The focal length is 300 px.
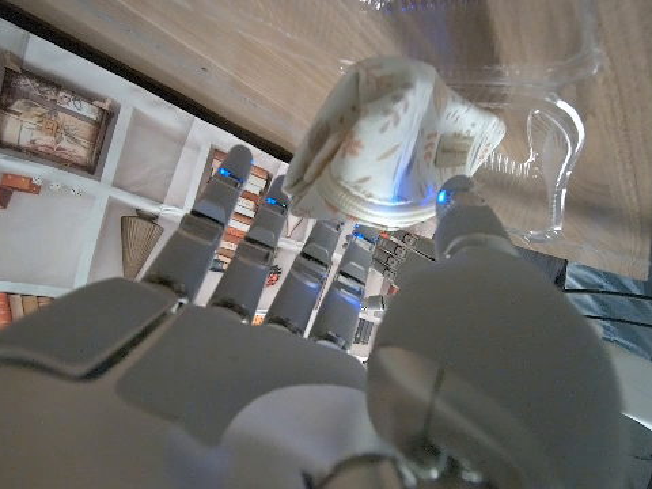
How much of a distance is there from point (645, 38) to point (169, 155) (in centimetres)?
67.6

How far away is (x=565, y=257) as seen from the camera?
71.5cm

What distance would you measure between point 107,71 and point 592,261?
1.02 m

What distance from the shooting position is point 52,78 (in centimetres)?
50.0

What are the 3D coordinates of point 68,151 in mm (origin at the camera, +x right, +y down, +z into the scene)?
(-454, -151, 543)

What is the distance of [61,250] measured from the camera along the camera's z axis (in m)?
0.57

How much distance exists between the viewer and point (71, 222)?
570 millimetres

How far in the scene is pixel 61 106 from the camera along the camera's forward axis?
1.703 ft

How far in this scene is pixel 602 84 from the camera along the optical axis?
0.560 feet

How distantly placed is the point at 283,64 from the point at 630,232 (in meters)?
0.47

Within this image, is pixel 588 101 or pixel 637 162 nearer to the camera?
pixel 588 101

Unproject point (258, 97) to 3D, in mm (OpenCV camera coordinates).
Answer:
(-96, -195, 438)

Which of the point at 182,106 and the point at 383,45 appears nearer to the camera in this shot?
the point at 383,45

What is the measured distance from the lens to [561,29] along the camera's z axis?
14.8 cm

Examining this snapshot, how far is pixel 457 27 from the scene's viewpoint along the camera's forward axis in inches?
6.82

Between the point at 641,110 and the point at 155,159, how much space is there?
69.0 centimetres

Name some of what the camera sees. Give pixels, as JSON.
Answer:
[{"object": "bag", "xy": [378, 129]}]

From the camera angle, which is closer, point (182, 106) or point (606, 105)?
point (606, 105)
